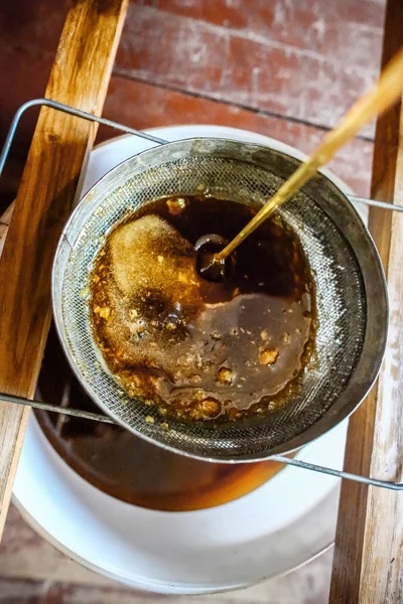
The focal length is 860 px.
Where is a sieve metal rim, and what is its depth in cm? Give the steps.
Pixel: (366, 265)
Endpoints: (94, 186), (375, 376)
Size in pixels = √((375 − 94)² + (376 − 186)²) = 339 px
Physical size ≈ 23.1 cm
Distance from the camera = focal length × physical size ÷ size in pixels = 860 × 23.1 ÷ 339 = 58.6 cm
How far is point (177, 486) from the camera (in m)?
0.71
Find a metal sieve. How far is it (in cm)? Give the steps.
Pixel: (321, 250)
Endpoints: (86, 198), (373, 380)
Size in pixels = √((373 − 86)² + (380 − 198)²) = 340 px
Physical size ≈ 24.0 cm
Distance from the camera = focal length × physical size ÷ size in pixels = 860 × 24.0 ÷ 340 = 60.7 cm
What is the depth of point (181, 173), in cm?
62.9
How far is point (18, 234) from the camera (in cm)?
58.9
